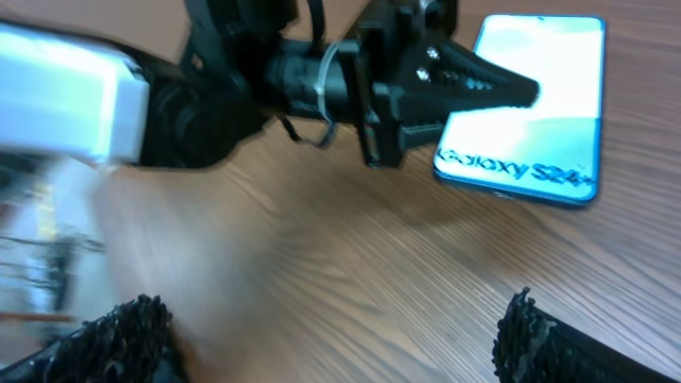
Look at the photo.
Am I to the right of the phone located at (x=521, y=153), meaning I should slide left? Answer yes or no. No.
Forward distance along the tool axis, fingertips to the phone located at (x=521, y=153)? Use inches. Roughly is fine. 4 in.
